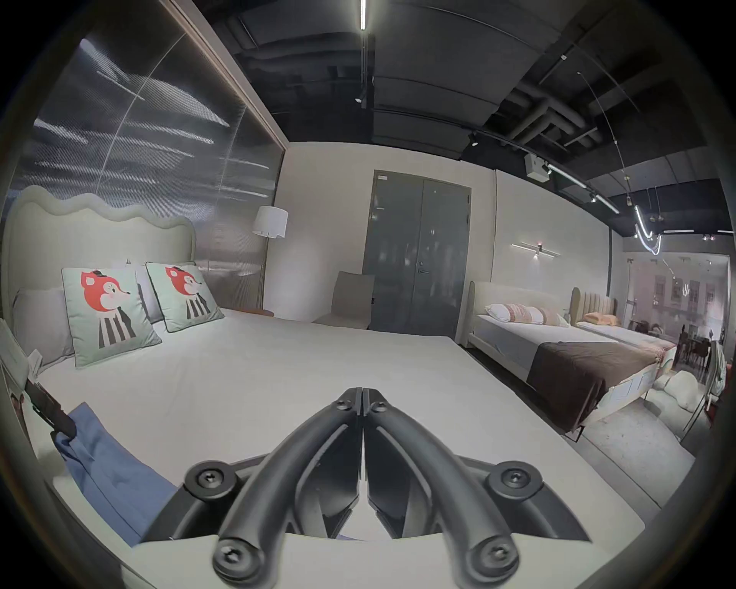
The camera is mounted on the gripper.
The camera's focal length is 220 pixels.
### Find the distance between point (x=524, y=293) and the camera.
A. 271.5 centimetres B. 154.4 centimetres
A

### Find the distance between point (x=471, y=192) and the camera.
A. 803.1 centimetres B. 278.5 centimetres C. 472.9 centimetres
B

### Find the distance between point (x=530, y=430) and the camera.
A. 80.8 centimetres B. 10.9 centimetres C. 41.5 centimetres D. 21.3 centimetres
C

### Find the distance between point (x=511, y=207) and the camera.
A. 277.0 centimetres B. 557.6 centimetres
A

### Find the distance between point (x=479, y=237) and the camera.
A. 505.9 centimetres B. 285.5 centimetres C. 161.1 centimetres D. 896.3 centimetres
B

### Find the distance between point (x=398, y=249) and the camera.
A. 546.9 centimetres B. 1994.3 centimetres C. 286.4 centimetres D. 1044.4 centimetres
C

